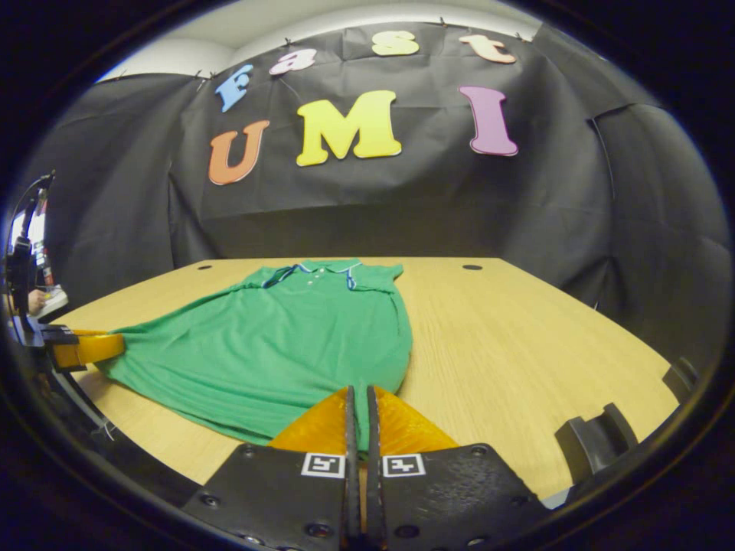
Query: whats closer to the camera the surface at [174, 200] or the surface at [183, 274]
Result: the surface at [183, 274]
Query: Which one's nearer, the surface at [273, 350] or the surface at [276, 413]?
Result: the surface at [276, 413]
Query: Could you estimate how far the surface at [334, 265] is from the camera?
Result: 24.4in
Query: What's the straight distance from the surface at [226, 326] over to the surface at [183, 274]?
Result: 20.3in
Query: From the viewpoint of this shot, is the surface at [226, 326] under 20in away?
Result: yes
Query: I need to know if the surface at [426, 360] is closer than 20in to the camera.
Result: yes
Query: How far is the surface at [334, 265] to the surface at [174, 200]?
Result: 34.7in
